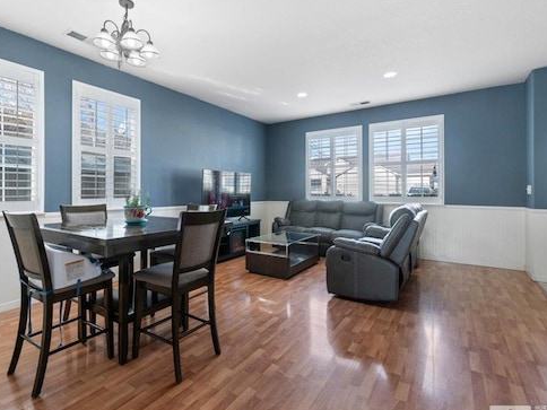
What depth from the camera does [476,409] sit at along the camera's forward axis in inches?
69.7

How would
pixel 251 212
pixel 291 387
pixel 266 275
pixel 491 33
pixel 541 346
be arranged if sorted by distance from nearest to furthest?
pixel 291 387
pixel 541 346
pixel 491 33
pixel 266 275
pixel 251 212

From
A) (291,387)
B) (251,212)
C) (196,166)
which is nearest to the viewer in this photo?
(291,387)

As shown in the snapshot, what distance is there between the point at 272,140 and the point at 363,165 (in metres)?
2.17

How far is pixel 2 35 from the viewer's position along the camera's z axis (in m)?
2.67

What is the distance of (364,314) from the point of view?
3023mm

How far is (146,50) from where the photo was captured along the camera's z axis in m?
2.26

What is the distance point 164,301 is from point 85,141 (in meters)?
2.42

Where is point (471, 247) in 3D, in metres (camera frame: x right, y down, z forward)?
(3.11, 0.67, 5.16)

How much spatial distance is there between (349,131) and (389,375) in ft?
15.9

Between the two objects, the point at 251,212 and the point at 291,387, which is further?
the point at 251,212

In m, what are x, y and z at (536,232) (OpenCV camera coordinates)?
(3.44, 0.35, 4.38)

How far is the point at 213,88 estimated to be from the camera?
456 cm

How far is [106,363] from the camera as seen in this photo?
1999 millimetres

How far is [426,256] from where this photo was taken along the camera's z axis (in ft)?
18.0

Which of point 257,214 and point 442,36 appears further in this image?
point 257,214

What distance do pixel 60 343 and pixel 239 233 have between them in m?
3.47

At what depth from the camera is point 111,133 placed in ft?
12.1

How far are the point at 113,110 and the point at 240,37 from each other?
1913 millimetres

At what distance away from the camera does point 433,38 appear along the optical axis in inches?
129

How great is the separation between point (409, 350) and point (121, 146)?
12.6 feet

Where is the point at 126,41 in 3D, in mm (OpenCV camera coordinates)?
(-1065, -1178, 2045)

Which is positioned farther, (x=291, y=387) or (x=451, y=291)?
(x=451, y=291)
